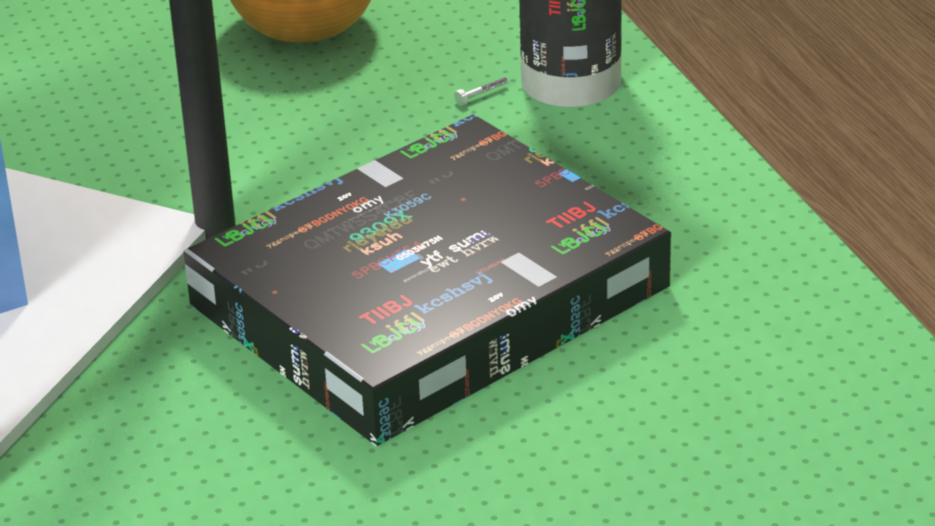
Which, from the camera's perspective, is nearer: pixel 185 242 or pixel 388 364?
pixel 388 364

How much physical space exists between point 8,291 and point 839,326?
0.32 meters

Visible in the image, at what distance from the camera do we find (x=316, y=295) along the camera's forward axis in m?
0.92

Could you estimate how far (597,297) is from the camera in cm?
93.8

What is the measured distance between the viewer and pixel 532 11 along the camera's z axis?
41.79 inches

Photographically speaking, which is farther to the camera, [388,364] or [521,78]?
[521,78]

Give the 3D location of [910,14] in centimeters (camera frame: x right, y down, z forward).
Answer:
(42.9, -24.0, 237.2)

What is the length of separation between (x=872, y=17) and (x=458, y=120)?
1367 mm

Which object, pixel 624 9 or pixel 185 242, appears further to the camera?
pixel 624 9

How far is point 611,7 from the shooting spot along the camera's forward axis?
1.06m

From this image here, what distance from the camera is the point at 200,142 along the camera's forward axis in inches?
38.36

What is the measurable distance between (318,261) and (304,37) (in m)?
0.20

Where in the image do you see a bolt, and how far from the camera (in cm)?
[464, 96], 107.9 cm

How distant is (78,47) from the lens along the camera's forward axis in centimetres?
113.7

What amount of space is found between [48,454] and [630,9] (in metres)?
1.57

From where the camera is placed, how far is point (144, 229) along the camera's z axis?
1001 mm

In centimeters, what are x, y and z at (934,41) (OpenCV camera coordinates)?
(44.4, -21.1, 233.0)

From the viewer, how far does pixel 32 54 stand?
3.718 feet
